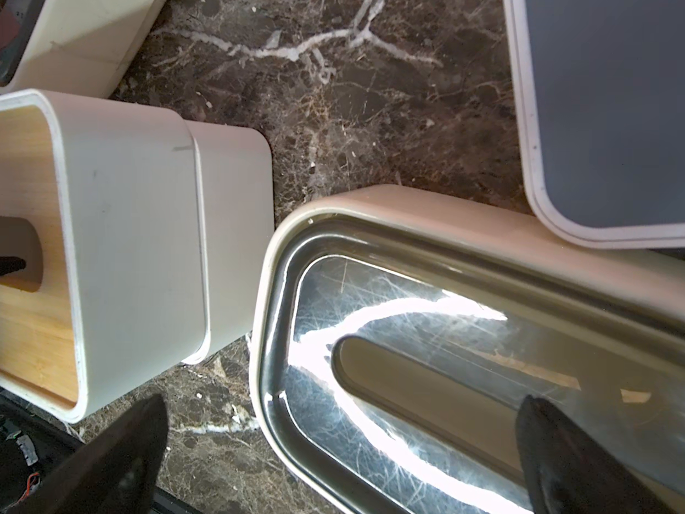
Of the bamboo-lid tissue box at 124,254 and the dark-brown-lid box at 557,380, the object located farther from the end-effector's fingertips is the bamboo-lid tissue box.
Increasing the gripper's distance from the grey-lid box at 643,66 requires a lateral move to the left.
the depth move for the bamboo-lid tissue box at 124,254 to reach the grey-lid box at 643,66, relative to the camera, is closer
For the grey-lid box at 643,66 versus the bamboo-lid tissue box at 124,254 in the camera frame, the vertical direction is up.
